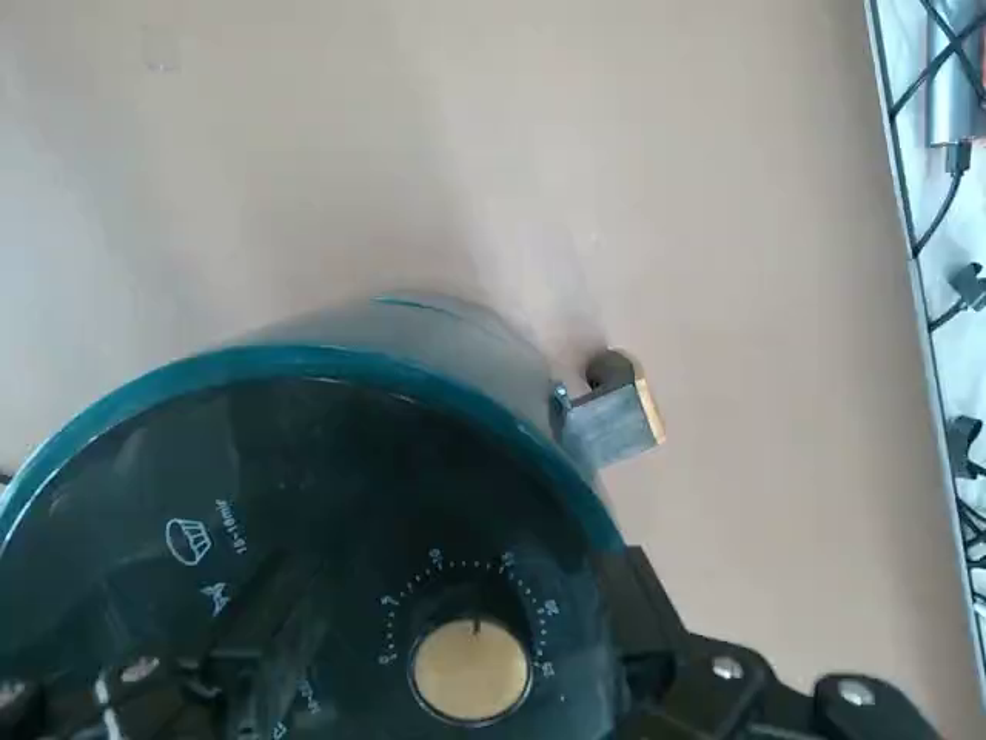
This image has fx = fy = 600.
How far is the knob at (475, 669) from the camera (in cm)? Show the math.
True size ≈ 3.1 cm
Edges: (413, 669), (527, 669)
Size in pixels = 527 − 413 = 114 px
Depth = focal length × true size / size in pixels = 600 × 3.1 / 114 = 16.3 cm
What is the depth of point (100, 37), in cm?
39.0
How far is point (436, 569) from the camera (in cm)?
17.6
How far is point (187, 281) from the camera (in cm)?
41.7
